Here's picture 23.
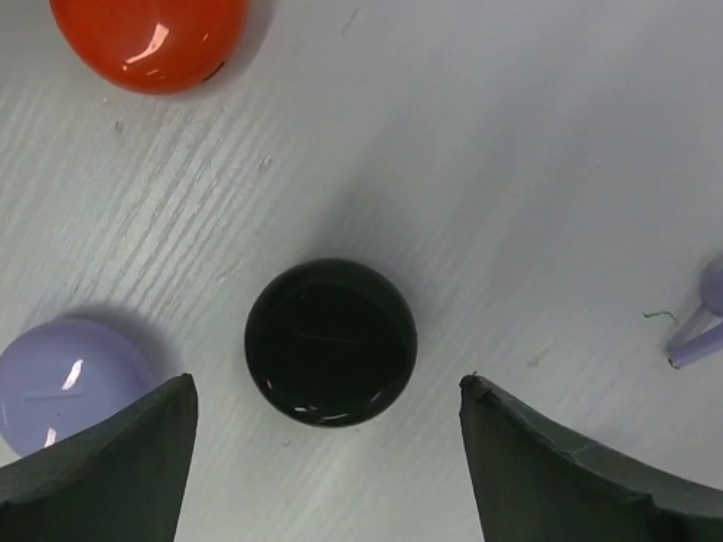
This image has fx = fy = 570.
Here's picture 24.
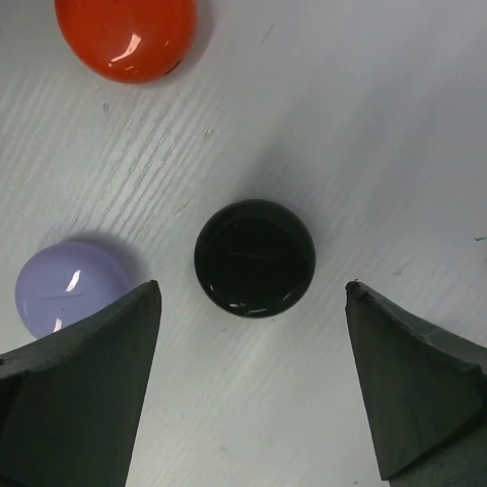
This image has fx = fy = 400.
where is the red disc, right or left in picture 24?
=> Left.
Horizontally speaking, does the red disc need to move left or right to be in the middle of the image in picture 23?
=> Right.
